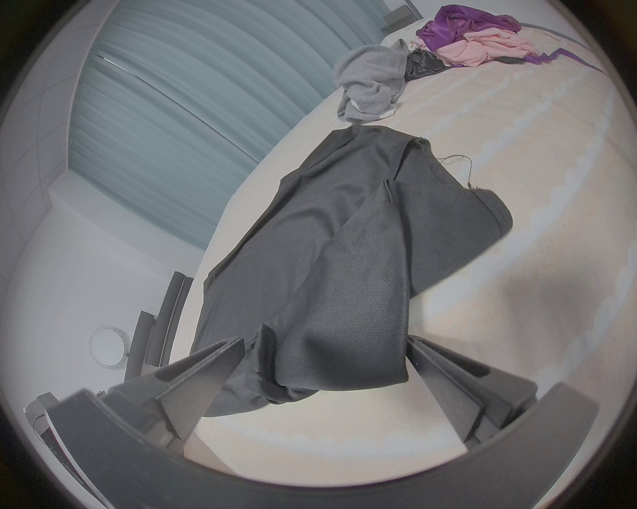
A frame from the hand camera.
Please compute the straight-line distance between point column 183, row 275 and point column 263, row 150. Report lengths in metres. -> 1.885 meters
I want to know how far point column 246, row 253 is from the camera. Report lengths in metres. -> 0.343 meters
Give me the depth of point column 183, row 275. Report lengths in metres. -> 1.938 meters
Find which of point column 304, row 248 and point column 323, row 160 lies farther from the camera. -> Point column 323, row 160
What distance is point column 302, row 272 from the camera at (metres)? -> 0.190 meters
